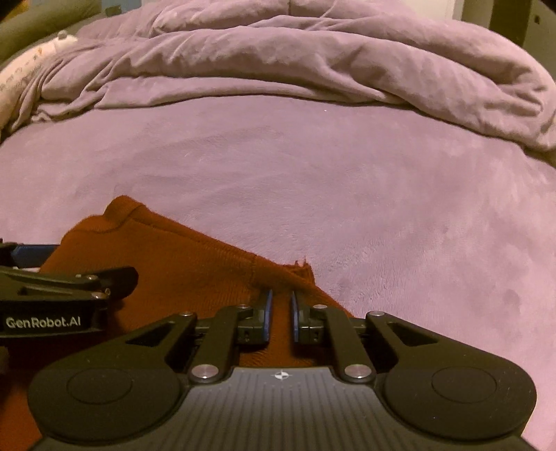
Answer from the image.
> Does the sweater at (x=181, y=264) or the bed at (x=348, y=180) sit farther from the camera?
bed
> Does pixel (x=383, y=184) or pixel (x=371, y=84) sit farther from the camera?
pixel (x=371, y=84)
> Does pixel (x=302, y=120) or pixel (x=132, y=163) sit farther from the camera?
pixel (x=302, y=120)
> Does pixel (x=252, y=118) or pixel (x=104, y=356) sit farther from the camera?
pixel (x=252, y=118)
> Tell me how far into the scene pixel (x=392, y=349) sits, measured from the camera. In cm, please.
6.3
